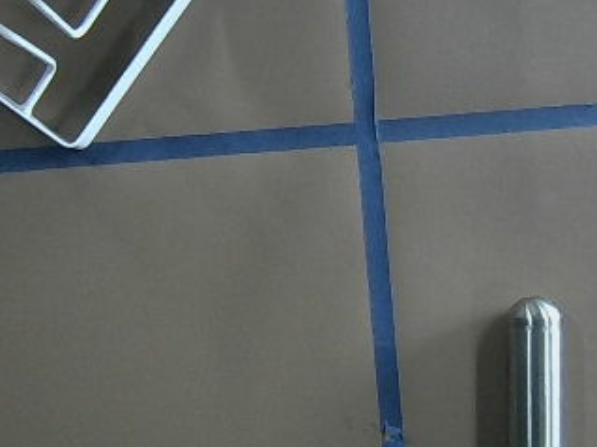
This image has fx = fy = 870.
- point [446, 96] depth estimate: 37.6 cm
- depth to point [15, 395]: 38.3 cm
- point [444, 410] depth estimate: 37.7 cm
- point [365, 191] distance from viewpoint: 37.7 cm
